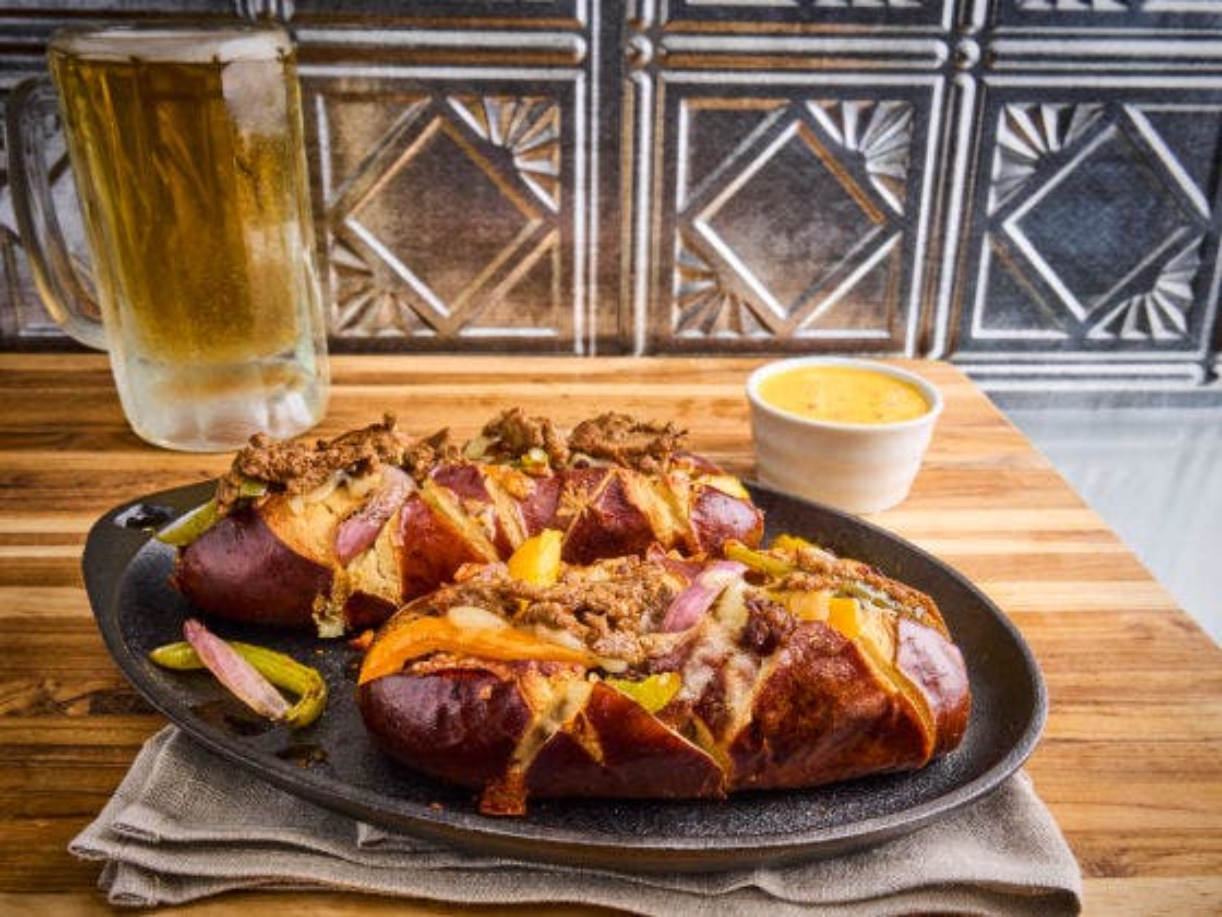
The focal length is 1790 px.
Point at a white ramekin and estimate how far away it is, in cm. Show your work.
Pixel: (841, 446)
Endpoints: (753, 435), (924, 455)
Apparent span = sqrt((924 - 753)**2 + (455 - 435)**2) = 172 px
True span ~ 6.0 cm
Distance = focal length * true span / apparent span = 1790 * 6.0 / 172 = 62.4 cm
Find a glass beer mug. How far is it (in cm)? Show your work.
Pixel: (180, 225)
Endpoints: (127, 29), (241, 444)
Apparent span = sqrt((241 - 127)**2 + (444 - 29)**2) = 430 px
True span ~ 15.4 cm
Distance = focal length * true span / apparent span = 1790 * 15.4 / 430 = 64.1 cm
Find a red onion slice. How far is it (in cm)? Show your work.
Pixel: (236, 673)
Endpoints: (184, 623), (282, 717)
Apparent span = sqrt((282 - 184)**2 + (717 - 623)**2) = 136 px
True span ~ 3.9 cm
Distance = focal length * true span / apparent span = 1790 * 3.9 / 136 = 51.3 cm
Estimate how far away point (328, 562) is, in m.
0.54
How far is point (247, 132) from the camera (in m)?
0.63
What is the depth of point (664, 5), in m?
0.73
